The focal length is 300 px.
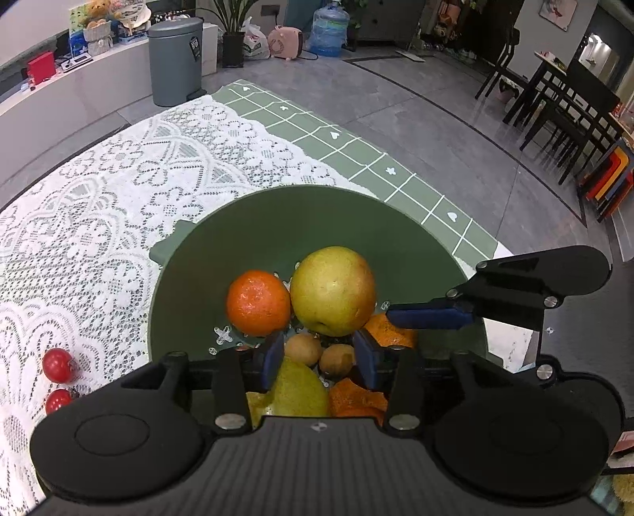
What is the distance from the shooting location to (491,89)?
219.0 centimetres

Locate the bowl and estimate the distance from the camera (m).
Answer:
(246,222), 0.194 m

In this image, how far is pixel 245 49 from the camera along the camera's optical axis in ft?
4.655

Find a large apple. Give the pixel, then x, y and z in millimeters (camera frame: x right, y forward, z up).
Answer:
[333,290], at (9, 191, -16)

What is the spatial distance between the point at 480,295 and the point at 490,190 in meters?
1.318

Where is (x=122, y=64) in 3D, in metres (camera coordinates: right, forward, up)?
(-0.898, 0.883, 0.917)

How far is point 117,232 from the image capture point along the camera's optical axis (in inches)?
9.66

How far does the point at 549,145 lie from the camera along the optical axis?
207.1cm

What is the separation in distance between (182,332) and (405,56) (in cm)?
323.4

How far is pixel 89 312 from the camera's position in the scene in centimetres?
19.7

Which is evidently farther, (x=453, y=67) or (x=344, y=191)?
(x=453, y=67)

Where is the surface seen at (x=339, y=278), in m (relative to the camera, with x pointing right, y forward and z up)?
(0.014, 0.194, -0.008)

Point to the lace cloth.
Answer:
[99, 206]

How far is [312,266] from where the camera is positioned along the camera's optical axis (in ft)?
0.657

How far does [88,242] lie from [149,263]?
0.083m

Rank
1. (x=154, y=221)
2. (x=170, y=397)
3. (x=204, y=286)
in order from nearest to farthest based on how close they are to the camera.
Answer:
(x=170, y=397)
(x=204, y=286)
(x=154, y=221)

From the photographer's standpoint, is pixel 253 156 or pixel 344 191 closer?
pixel 344 191

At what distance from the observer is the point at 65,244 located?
0.223 meters

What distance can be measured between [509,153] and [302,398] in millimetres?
2047

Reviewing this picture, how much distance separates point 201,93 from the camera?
1.182 meters
